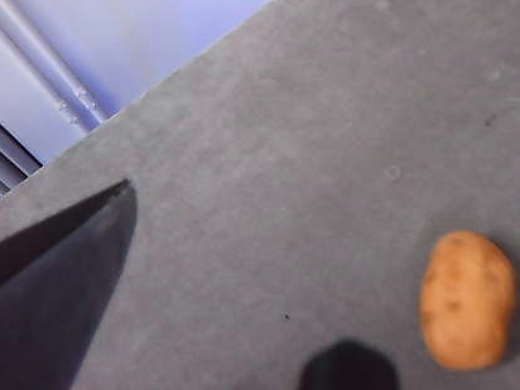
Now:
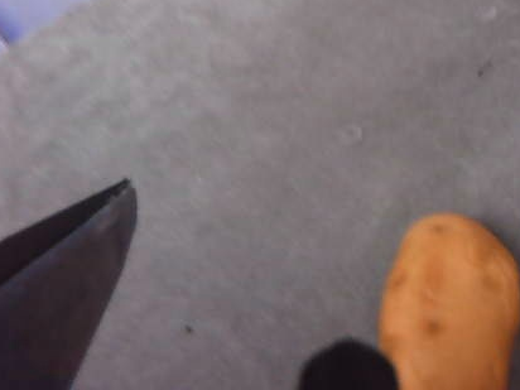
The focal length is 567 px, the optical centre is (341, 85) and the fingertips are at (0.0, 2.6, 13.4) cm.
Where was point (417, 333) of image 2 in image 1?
[444, 310]
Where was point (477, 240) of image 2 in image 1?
[483, 248]
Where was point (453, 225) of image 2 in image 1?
[466, 238]
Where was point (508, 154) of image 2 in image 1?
[508, 186]
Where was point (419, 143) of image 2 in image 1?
[443, 178]
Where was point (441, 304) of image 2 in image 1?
[459, 291]
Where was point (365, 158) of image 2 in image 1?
[403, 191]
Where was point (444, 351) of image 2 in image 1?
[461, 322]
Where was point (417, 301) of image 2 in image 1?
[443, 289]
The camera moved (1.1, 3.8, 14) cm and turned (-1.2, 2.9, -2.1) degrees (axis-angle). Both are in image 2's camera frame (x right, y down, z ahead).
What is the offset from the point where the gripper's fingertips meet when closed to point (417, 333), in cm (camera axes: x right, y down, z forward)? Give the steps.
Match in image 1: (444, 310)
Lens distortion: small
With the camera's turn undone = (444, 310) rotated by (1.2, -2.9, 2.1) degrees = (406, 298)
Disparity in y = 298 - 333 = -35 px
Pixels from centre = 298 - 85 = 213 px
Depth = (focal length * move down - pixels from centre * move ahead) / disparity = (567 * 3.8 - 213 * 14) / (-35) = (2154.6 - 2982) / (-35) = -827.4 / (-35) = 23.6 cm
Right of the camera = (x - centre x) * depth / focal length = (417 - 341) * 23.6 / 567 = 3.2 cm
Down from the camera = (y - centre y) * depth / focal length = (333 - 85) * 23.6 / 567 = 10.3 cm
Offset = (right, down, depth) - fingertips = (3.2, 10.3, 23.6) - (0.0, 2.6, 13.4) = (3.2, 7.7, 10.2) cm
Between the fingers? no
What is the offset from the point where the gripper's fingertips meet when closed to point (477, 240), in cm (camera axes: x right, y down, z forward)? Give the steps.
Match in image 1: (483, 248)
Lens distortion: small
With the camera's turn undone = (483, 248) rotated by (1.2, -2.9, 2.1) degrees = (446, 238)
Disparity in x = 446 - 477 = -31 px
Pixels from centre = 446 - 341 = 105 px
Depth = (focal length * move right - pixels from centre * move ahead) / disparity = (567 * 1.1 - 105 * 14) / (-31) = (623.7 - 1470) / (-31) = -846.3 / (-31) = 27.3 cm
Right of the camera = (x - centre x) * depth / focal length = (477 - 341) * 27.3 / 567 = 6.5 cm
Down from the camera = (y - centre y) * depth / focal length = (240 - 85) * 27.3 / 567 = 7.5 cm
Offset = (right, down, depth) - fingertips = (6.5, 7.5, 27.3) - (0.0, 2.6, 13.4) = (6.5, 4.9, 13.9) cm
Between the fingers? no
